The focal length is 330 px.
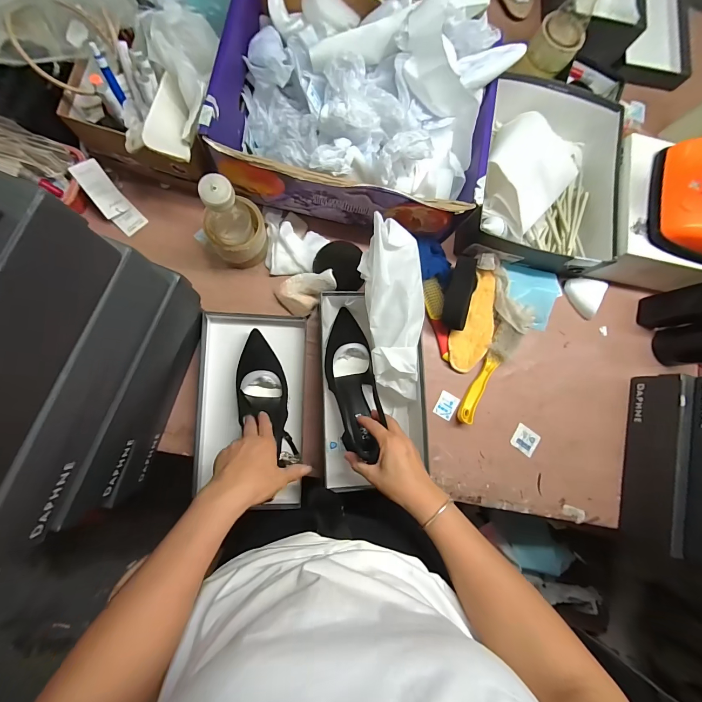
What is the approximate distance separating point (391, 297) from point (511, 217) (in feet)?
0.849

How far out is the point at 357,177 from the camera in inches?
19.69

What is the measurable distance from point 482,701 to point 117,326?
394mm

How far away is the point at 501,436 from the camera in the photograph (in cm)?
61.1

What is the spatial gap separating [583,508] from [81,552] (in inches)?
61.11

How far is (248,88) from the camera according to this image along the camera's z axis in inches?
21.27

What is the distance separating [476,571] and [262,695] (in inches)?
9.54

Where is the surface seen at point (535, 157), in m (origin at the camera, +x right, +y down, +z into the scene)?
(0.320, -0.335, 0.580)

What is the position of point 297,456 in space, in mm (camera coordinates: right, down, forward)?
(-88, 172, 544)

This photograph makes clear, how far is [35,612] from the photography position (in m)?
1.067

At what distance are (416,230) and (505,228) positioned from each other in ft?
0.471

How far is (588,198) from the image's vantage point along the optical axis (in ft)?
2.113

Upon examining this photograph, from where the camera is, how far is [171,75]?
1.532 feet

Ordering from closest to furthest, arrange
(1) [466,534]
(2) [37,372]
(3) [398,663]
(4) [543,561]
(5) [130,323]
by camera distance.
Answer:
1. (3) [398,663]
2. (2) [37,372]
3. (5) [130,323]
4. (1) [466,534]
5. (4) [543,561]

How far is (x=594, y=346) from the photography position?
66.0 centimetres

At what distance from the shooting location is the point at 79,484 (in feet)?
1.158

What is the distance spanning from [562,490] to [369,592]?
503 mm

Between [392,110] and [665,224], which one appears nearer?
[392,110]

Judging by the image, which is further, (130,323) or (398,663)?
(130,323)

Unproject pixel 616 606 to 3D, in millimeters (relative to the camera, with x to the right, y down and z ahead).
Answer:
(661, 635, 830)

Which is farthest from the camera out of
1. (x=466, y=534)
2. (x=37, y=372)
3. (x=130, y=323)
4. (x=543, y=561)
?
(x=543, y=561)

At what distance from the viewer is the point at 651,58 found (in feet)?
2.531
